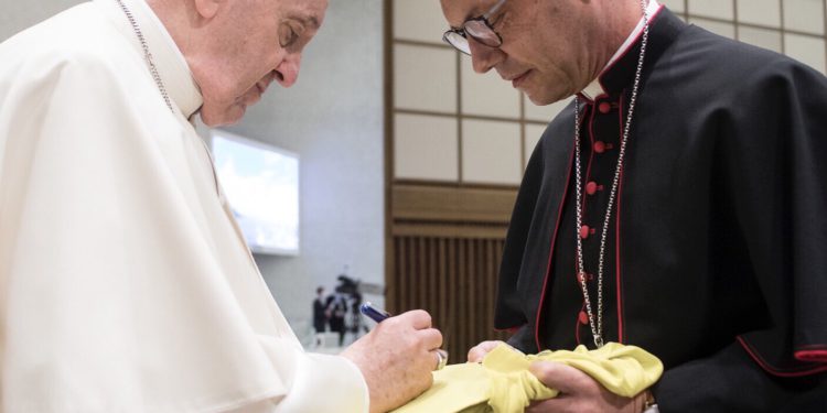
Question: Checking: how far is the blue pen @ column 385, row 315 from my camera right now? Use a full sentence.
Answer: The estimated depth of the blue pen @ column 385, row 315 from the camera is 4.9 feet.

